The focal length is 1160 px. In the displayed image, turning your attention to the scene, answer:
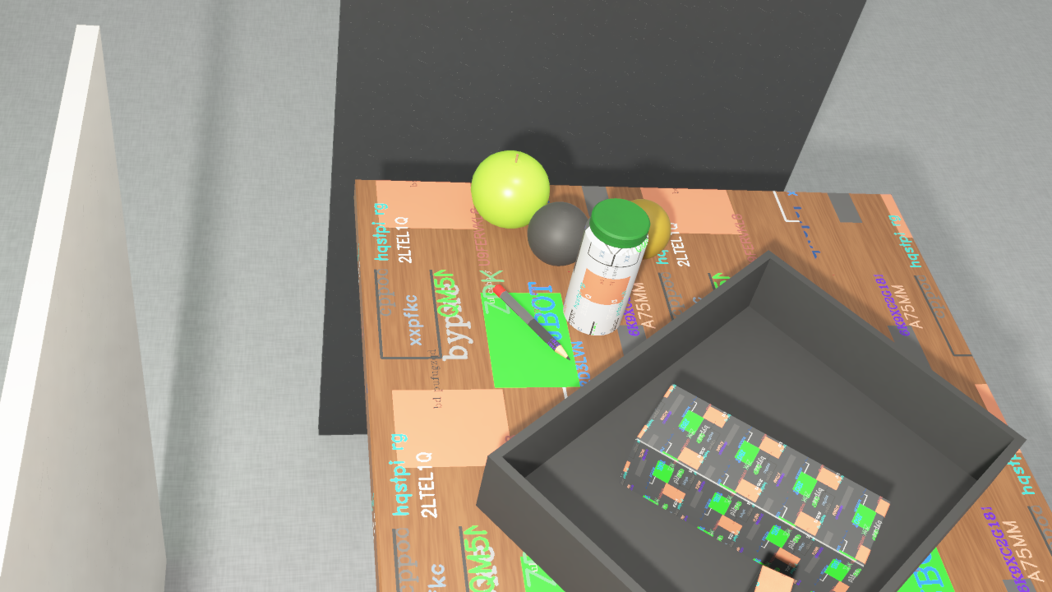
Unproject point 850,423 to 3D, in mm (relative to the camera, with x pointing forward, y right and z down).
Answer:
(1130, 316, 125)

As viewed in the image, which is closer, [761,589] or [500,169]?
[761,589]

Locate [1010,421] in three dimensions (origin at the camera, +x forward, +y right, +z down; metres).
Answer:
(2.290, 0.959, 0.248)

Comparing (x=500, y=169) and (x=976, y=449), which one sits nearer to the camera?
(x=976, y=449)

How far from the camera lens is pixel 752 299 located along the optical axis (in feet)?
3.971

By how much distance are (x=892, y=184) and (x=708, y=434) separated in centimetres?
192.1

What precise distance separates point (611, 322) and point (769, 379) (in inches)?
6.65

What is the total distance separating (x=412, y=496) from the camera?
99.7 centimetres

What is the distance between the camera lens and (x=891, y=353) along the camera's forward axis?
3.644 ft

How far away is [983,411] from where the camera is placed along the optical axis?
1070 mm

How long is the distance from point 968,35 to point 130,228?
234.2 cm

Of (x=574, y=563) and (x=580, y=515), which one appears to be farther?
(x=580, y=515)

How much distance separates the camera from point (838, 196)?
4.500 ft

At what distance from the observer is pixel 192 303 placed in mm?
2156

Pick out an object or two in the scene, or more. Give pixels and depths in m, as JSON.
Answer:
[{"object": "box", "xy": [754, 492], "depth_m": 0.970}, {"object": "pencil", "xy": [530, 321], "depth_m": 1.145}]

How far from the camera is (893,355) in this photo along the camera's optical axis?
3.642 ft

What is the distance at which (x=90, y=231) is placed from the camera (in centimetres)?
104.4

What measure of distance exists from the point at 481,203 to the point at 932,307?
0.507 m
